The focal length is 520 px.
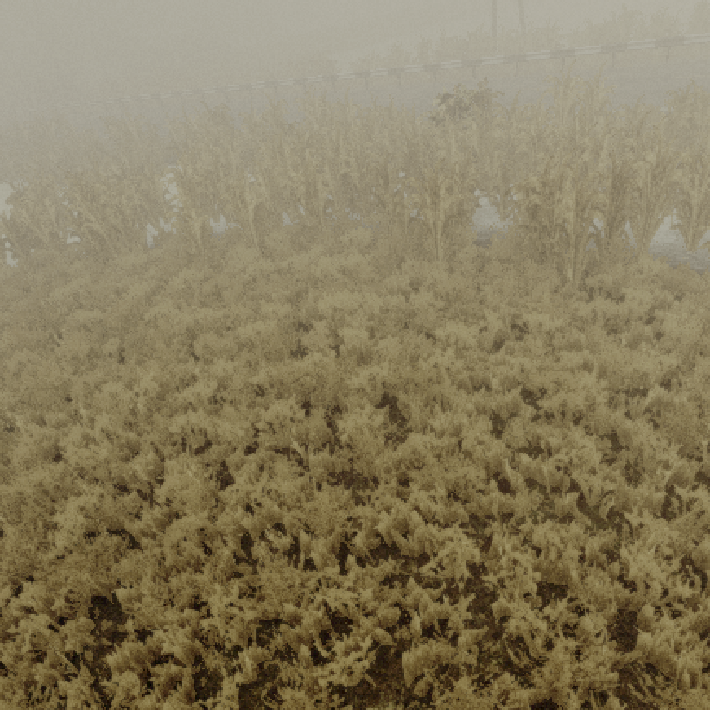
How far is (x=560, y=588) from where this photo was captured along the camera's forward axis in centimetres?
460

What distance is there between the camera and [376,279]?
9.72 metres

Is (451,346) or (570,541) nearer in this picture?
(570,541)

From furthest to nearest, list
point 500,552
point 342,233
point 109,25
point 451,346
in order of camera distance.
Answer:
1. point 109,25
2. point 342,233
3. point 451,346
4. point 500,552

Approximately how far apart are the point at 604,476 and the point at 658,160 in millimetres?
6185

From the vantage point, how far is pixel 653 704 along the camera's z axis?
3.35 meters

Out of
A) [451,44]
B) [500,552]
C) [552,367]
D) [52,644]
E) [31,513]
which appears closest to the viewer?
[500,552]

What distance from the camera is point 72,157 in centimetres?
2507

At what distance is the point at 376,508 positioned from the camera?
5.23m

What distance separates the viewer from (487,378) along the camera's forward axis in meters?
7.19

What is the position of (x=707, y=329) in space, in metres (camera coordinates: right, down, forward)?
(4.82, -0.32, 7.06)

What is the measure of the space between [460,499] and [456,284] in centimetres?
400

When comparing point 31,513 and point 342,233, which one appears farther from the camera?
point 342,233

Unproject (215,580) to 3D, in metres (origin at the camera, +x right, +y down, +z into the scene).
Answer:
(-1.33, 2.18, 4.85)

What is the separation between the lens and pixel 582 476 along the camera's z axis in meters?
5.11

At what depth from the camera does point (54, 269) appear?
12.9 meters

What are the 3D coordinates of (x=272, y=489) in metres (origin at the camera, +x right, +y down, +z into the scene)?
(-0.92, 1.53, 5.77)

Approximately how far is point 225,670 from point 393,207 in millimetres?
8971

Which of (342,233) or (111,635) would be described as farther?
(342,233)

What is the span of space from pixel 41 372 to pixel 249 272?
423 cm
